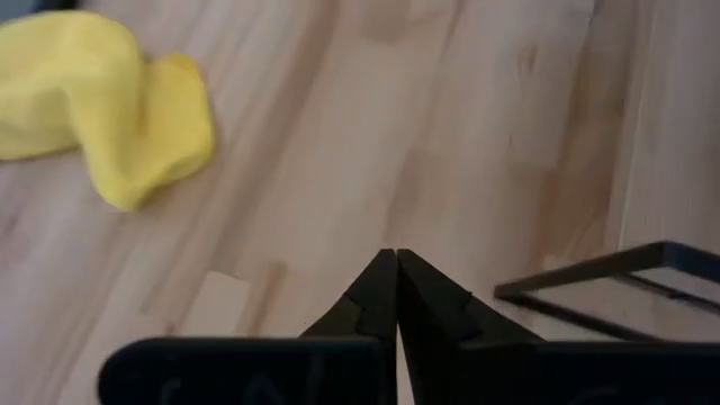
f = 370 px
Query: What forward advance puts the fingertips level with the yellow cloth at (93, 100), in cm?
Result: Approximately 20.6 cm.
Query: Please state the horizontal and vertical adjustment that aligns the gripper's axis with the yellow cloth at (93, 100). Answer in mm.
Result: Move 228 mm to the left and 36 mm up.
